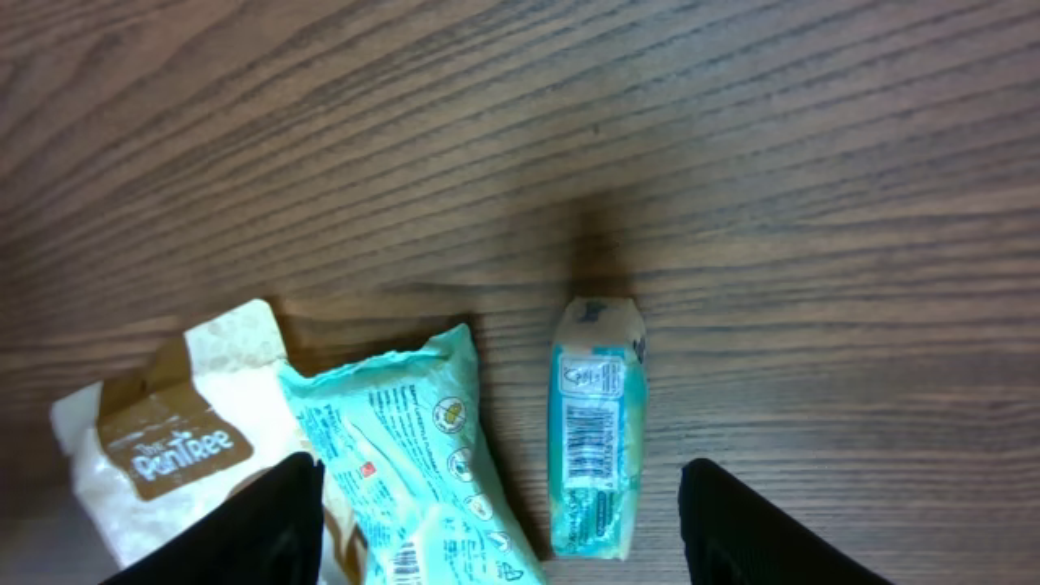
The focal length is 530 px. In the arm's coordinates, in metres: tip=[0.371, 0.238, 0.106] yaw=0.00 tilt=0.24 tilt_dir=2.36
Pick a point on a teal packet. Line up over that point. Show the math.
Teal packet: pixel (597, 387)
Spot straight below the gripper: (551, 360)
Gap right in the picture ≈ 0.013 m
Gap up in the picture ≈ -0.006 m
Picture right, in the arm's axes = (cos(yaw), sin(yaw)) = (cos(0.00), sin(0.00)) = (1.000, 0.000)
Picture up, in the arm's axes = (-sin(yaw), cos(yaw)) = (0.000, 1.000)
Move = gap right · picture right + gap up · picture up = 0.013 · (1.000, 0.000) + (-0.006) · (0.000, 1.000) = (0.013, -0.006) m
Goal = tip + move = (0.371, 0.238) + (0.013, -0.006) = (0.384, 0.232) m
Length of the move = √(0.013² + (-0.006)²) = 0.014 m
Lined up to begin with (within 0.02 m)? 0.014 < 0.02, so yes
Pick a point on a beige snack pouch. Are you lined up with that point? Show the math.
Beige snack pouch: pixel (171, 431)
Spot straight below the gripper: (551, 360)
Gap right in the picture ≈ -0.177 m
Gap up in the picture ≈ -0.066 m
Picture right, in the arm's axes = (cos(yaw), sin(yaw)) = (cos(0.00), sin(0.00)) = (1.000, 0.000)
Picture up, in the arm's axes = (-sin(yaw), cos(yaw)) = (0.000, 1.000)
Move = gap right · picture right + gap up · picture up = -0.177 · (1.000, 0.000) + (-0.066) · (0.000, 1.000) = (-0.177, -0.066) m
Goal = tip + move = (0.371, 0.238) + (-0.177, -0.066) = (0.194, 0.172) m
Length of the move = √((-0.177)² + (-0.066)²) = 0.189 m
Lined up (within 0.02 m)? 0.189 ≥ 0.02, so no
